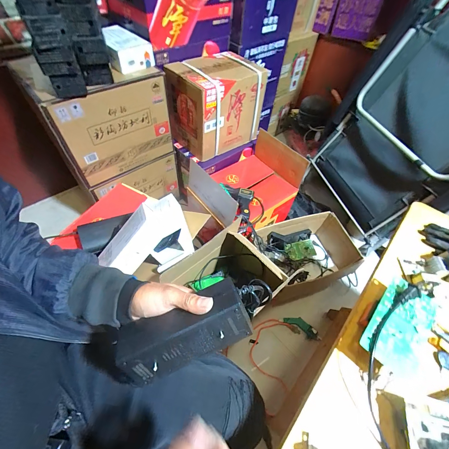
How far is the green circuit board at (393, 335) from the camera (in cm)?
37.0
